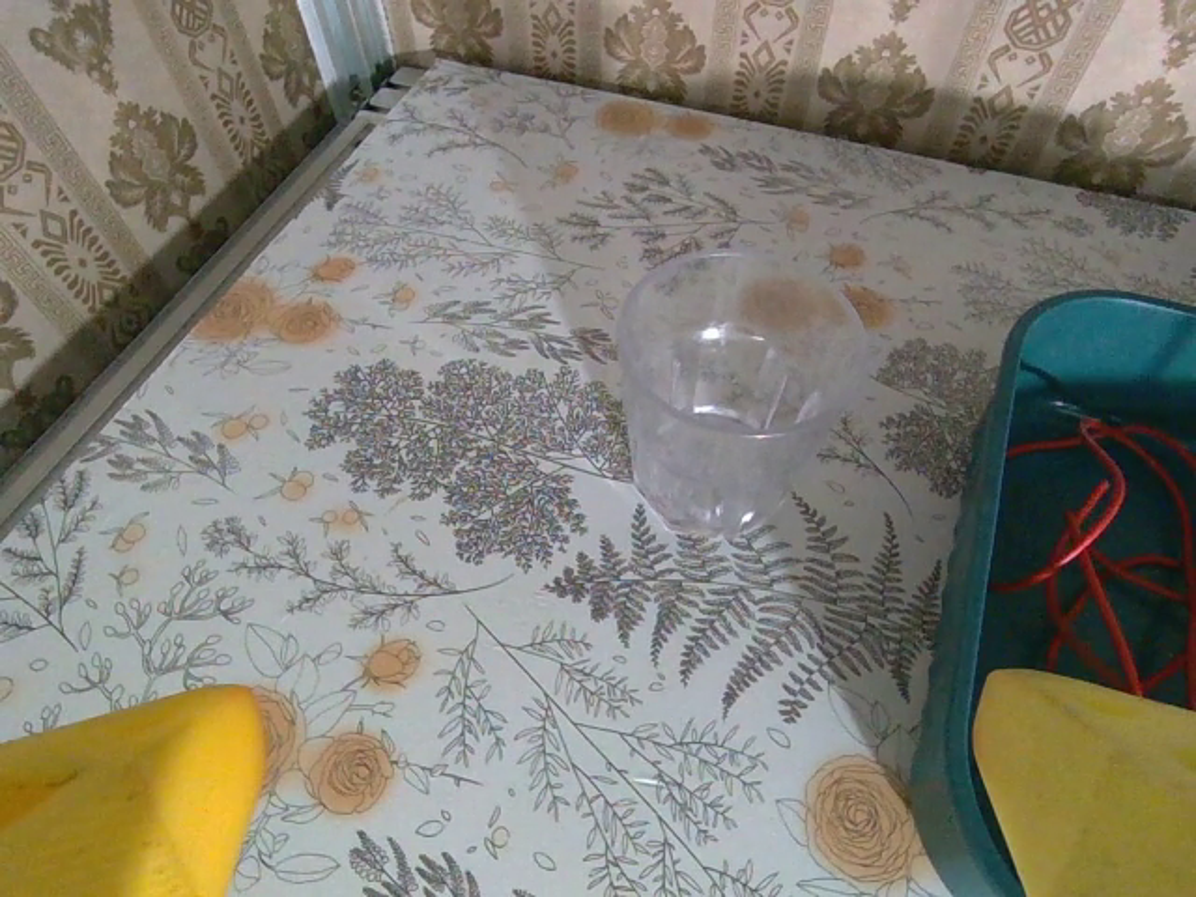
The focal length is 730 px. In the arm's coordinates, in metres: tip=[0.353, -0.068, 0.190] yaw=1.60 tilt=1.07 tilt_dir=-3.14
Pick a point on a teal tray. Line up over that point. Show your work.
Teal tray: at (1110, 355)
Spot straight below the gripper: (596, 865)
Offset right in the image ≈ 0.216 m
Offset up in the image ≈ 0.180 m
Image right, in the arm's axes = (cos(yaw), sin(yaw)) = (cos(1.60), sin(1.60)) = (-0.029, 1.000)
Image up, in the arm's axes = (-sin(yaw), cos(yaw)) = (-1.000, -0.029)
Move = offset right × image right + offset up × image up = 0.216 × (-0.029, 1.000) + 0.180 × (-1.000, -0.029) = (-0.186, 0.211) m
New position = tip + move = (0.353, -0.068) + (-0.186, 0.211) = (0.167, 0.143) m
Distance to move = √((-0.186)² + 0.211²) = 0.281 m
Lined up before moving (within 0.02 m)? 0.281 ≥ 0.02, so no
